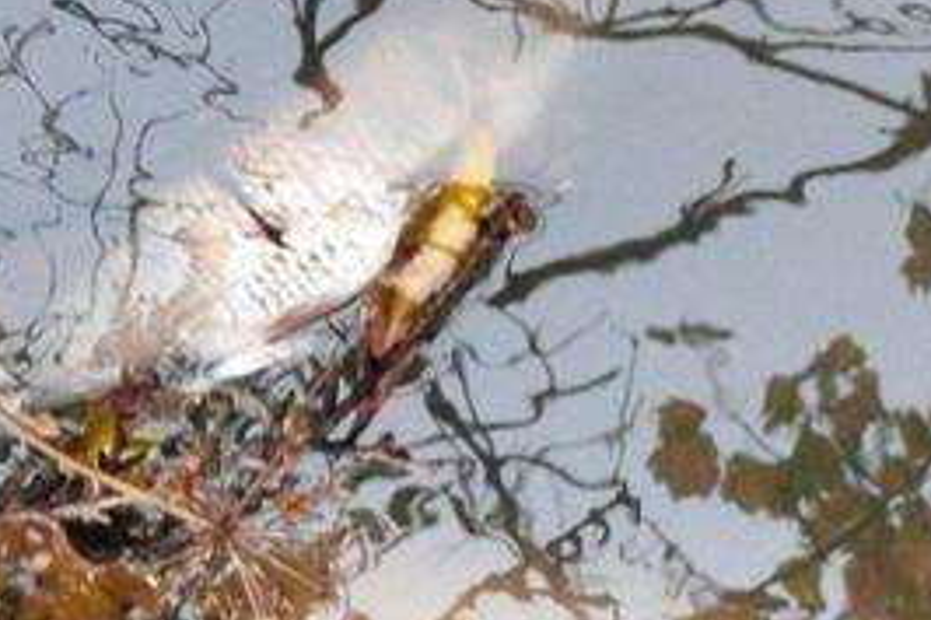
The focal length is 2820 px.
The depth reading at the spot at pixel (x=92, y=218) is 132 centimeters.
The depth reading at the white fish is 131 centimeters.
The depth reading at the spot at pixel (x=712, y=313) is 129 centimeters.
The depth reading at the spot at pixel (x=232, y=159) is 131 centimeters.
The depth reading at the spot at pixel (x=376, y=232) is 130 centimeters.
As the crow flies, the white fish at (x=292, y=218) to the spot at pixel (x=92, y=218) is 9 centimeters.
